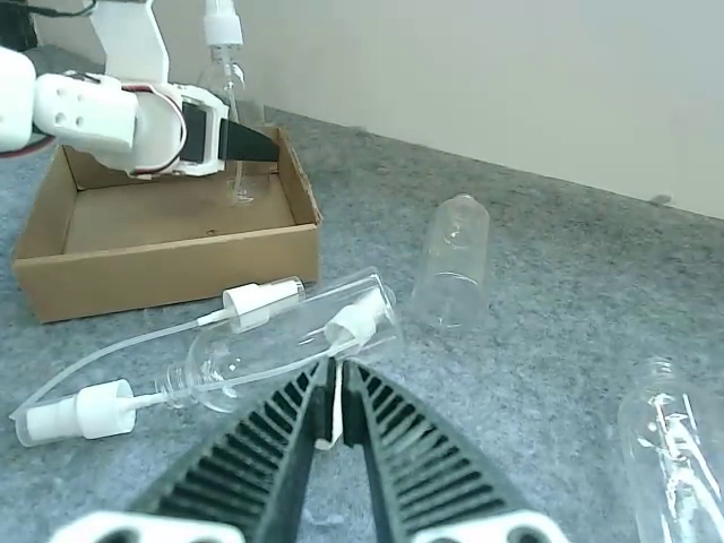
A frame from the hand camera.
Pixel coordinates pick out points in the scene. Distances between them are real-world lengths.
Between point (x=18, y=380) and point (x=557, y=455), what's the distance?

Looks like 0.251 meters.

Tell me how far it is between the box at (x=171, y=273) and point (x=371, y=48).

Looks like 0.276 meters.

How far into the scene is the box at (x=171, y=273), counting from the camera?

The depth is 0.271 meters.

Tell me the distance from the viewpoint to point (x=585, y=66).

Point (x=585, y=66) sits about 0.375 meters away.

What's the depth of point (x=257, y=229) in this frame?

0.346 meters.

